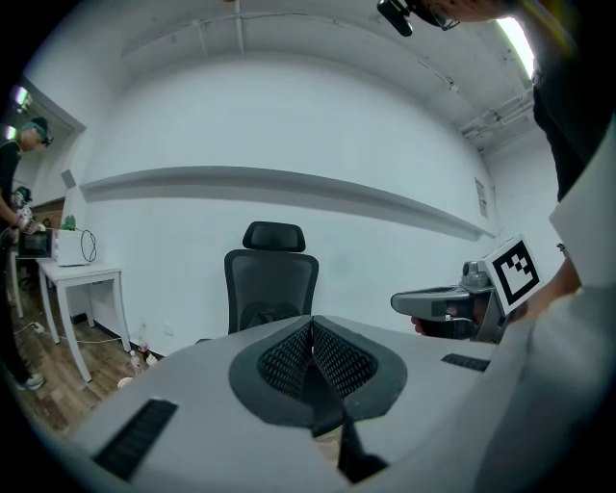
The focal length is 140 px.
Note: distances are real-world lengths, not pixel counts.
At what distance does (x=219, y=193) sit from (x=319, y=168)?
0.622 m

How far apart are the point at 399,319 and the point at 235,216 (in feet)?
4.730

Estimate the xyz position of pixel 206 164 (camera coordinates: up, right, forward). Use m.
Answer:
(0.452, -0.565, 0.641)

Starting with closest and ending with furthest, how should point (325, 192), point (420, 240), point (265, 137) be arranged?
point (265, 137), point (325, 192), point (420, 240)

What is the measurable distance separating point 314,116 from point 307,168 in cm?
41.0

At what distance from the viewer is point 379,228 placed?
996 mm

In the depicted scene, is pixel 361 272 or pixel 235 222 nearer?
pixel 235 222

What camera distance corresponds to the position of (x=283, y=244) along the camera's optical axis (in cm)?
81.5

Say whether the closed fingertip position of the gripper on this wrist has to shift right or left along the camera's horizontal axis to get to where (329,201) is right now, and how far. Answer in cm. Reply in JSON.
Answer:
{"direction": "right", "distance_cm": 12.9}

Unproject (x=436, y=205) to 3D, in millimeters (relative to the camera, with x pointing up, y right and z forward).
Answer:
(333, 1048, 945)

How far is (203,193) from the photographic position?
77.3cm

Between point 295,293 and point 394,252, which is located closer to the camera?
point 295,293

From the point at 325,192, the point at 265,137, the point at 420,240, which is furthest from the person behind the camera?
the point at 420,240

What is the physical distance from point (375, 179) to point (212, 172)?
39.73 inches

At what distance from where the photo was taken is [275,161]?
71.3 cm

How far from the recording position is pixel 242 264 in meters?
0.732

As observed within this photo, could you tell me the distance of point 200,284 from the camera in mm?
757

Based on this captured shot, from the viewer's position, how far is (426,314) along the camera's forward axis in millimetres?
131

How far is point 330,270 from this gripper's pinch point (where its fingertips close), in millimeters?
809

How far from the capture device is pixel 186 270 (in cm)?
74.1

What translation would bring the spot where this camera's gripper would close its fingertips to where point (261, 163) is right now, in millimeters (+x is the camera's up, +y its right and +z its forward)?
(499, -264, 589)

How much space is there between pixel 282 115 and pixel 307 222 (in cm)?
71.6

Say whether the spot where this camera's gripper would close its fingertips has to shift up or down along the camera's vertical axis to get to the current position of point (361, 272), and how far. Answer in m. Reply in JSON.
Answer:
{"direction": "down", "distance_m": 0.124}

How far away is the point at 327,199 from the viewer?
927 mm

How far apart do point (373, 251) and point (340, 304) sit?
434mm

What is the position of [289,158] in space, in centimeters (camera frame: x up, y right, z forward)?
(48.4, -10.8, 72.7)

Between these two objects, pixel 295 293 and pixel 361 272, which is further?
pixel 361 272
